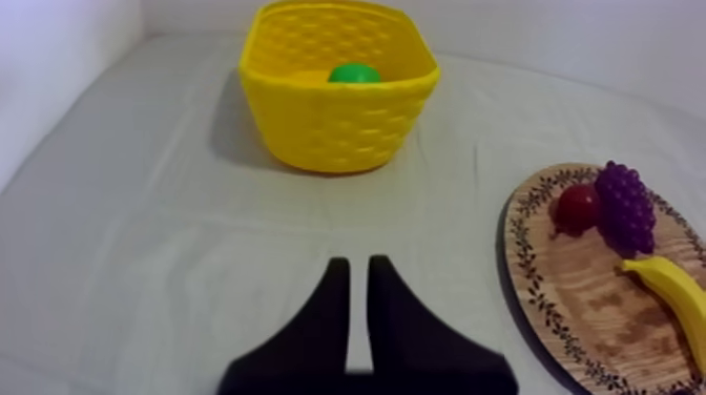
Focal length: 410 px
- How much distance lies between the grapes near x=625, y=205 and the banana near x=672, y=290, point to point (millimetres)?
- 111 mm
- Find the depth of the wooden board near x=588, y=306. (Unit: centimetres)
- 33.1 cm
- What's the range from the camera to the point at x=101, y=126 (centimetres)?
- 48.0 cm
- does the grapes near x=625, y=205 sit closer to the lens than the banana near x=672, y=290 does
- no
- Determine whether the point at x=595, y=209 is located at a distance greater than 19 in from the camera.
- no
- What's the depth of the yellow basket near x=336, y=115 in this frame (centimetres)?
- 36.0 cm
